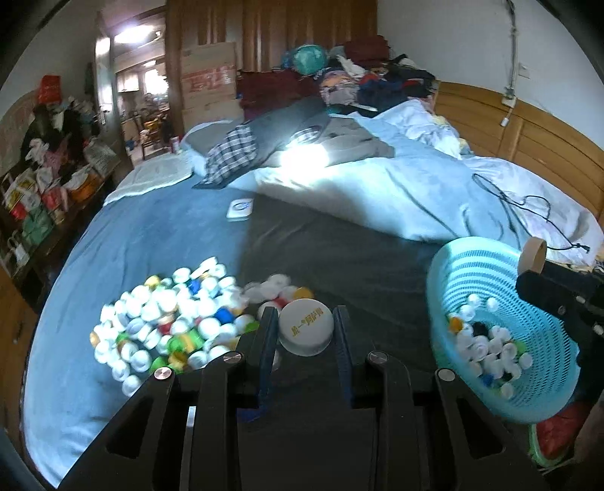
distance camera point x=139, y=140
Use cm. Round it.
approx. 272 cm
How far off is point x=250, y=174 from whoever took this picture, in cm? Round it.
approx. 70 cm
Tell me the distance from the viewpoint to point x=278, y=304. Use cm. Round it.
approx. 35 cm
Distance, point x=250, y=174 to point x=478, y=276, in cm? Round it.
approx. 69 cm
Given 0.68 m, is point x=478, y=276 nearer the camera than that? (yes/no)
yes
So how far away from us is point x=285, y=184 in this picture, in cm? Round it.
approx. 66 cm
